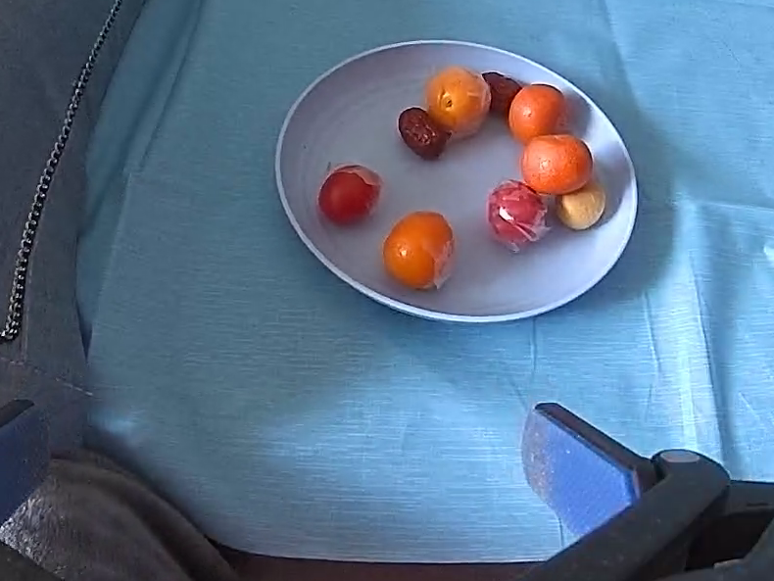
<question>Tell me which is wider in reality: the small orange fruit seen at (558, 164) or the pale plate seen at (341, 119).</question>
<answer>the pale plate</answer>
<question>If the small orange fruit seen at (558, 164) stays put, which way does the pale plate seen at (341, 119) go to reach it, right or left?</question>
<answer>right</answer>
